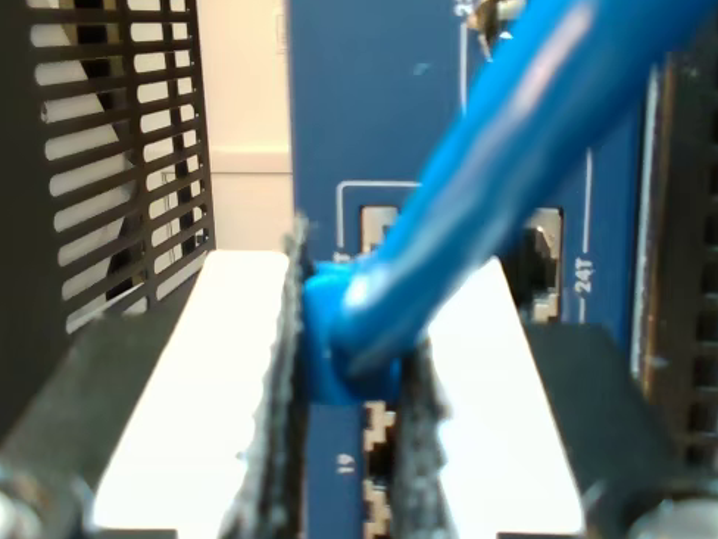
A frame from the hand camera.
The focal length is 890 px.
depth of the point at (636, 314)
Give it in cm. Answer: It's about 11.5 centimeters away.
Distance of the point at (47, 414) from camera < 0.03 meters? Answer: Nope
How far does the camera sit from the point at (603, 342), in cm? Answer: Somewhere near 9.1 centimeters.
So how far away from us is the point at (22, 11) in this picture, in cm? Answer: It's about 34.2 centimeters away.
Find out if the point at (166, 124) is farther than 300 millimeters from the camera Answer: Yep
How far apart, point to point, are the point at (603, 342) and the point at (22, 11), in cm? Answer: It's about 31.1 centimeters.
